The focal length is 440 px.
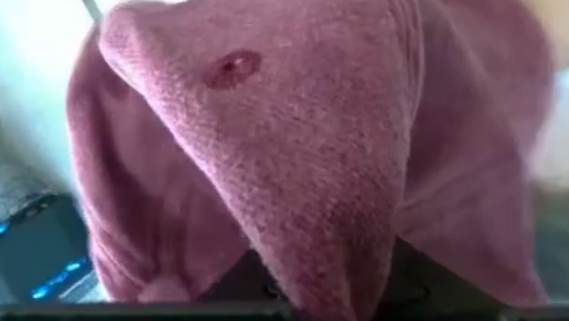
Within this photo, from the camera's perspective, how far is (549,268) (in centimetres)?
28.4

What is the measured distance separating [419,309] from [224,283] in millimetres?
27

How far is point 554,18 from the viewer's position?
0.716 feet

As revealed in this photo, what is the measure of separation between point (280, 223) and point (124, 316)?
37 millimetres

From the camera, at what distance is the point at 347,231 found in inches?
2.79

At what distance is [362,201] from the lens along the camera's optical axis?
74 millimetres

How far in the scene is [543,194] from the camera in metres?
0.265

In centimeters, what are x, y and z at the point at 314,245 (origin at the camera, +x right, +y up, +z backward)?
(0.5, -1.3, -6.8)

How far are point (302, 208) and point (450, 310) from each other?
2.6 centimetres

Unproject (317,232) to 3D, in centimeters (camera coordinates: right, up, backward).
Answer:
(0.5, -1.1, -6.9)

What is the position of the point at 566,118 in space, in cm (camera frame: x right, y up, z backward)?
(15.4, 2.3, -23.8)

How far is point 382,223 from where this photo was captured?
7.4 cm

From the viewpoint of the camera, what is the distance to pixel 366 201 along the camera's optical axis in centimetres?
7.4

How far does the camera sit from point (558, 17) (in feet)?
0.711

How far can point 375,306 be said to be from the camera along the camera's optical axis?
6.5 centimetres
